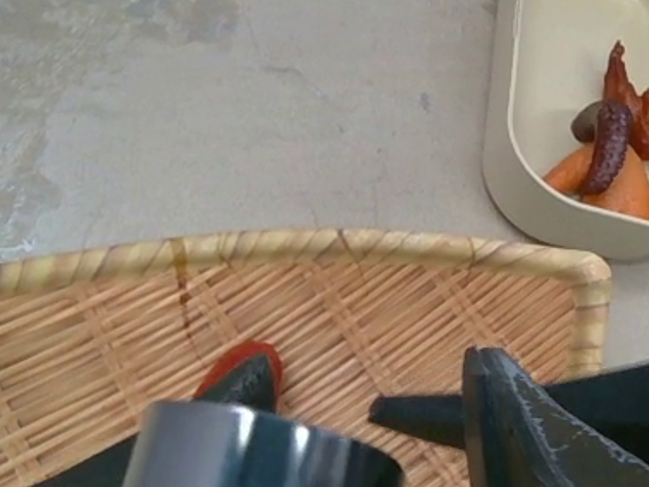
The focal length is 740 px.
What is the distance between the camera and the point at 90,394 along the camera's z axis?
0.852 feet

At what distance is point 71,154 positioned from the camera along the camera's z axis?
0.32 meters

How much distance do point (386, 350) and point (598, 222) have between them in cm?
10.5

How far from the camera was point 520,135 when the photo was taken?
351mm

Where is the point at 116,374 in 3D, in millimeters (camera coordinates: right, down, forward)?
(-70, 45, 264)

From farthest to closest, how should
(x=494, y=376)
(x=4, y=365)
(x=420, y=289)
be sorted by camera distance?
(x=420, y=289) → (x=4, y=365) → (x=494, y=376)

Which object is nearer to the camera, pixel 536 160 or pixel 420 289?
pixel 420 289

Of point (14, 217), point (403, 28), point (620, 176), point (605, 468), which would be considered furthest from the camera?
point (403, 28)

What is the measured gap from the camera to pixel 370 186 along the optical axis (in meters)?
0.33

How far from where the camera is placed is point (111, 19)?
1.151 ft

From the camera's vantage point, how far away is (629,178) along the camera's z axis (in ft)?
1.06

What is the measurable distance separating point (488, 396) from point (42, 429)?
0.584ft

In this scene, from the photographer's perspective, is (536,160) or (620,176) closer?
(620,176)

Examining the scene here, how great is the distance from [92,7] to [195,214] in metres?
0.12

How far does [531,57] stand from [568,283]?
0.16m

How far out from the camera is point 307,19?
1.208 ft

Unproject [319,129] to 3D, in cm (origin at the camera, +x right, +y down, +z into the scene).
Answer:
(-0.1, -5.2, 34.1)

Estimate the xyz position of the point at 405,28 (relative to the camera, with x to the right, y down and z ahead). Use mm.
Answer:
(42, -110, 376)

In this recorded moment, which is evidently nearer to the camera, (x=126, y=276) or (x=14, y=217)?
(x=126, y=276)

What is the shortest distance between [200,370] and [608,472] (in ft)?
0.66

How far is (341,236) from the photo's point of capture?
27.1cm

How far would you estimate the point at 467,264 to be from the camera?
0.878 ft

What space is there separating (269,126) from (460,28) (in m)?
0.12
